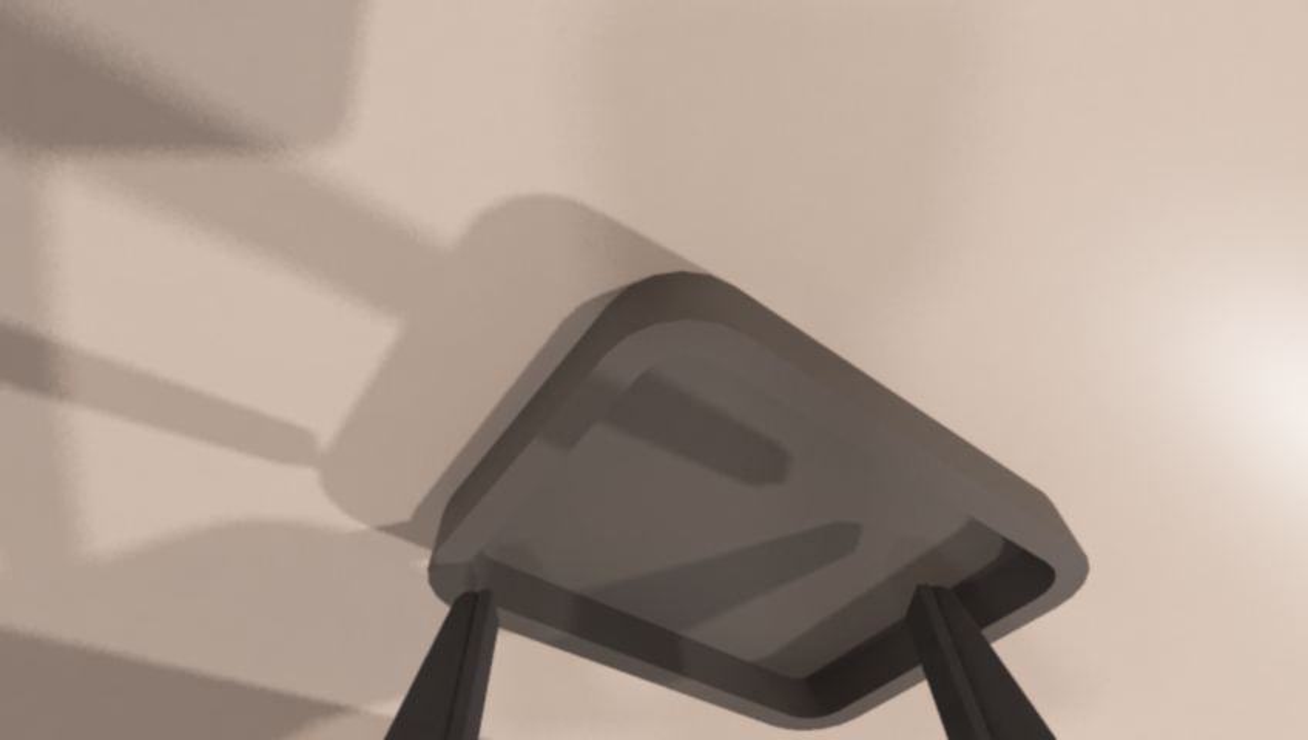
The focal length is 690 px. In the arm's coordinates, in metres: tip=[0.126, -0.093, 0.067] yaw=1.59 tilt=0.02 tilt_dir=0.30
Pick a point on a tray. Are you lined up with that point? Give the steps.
Tray: pixel (742, 514)
Going straight down, the gripper lands at: (697, 525)
Offset right in the picture ≈ 0.008 m
Offset up in the picture ≈ 0.003 m
Picture right, in the arm's axes = (cos(yaw), sin(yaw)) = (cos(1.59), sin(1.59)) = (-0.019, 1.000)
Picture up, in the arm's axes = (-sin(yaw), cos(yaw)) = (-1.000, -0.019)
Move = offset right × picture right + offset up × picture up = 0.008 × (-0.019, 1.000) + 0.003 × (-1.000, -0.019) = (-0.003, 0.008) m
New position = tip + move = (0.126, -0.093) + (-0.003, 0.008) = (0.123, -0.085) m
Distance to move = √((-0.003)² + 0.008²) = 0.009 m
Lined up (within 0.02 m)? 0.009 < 0.02, so yes
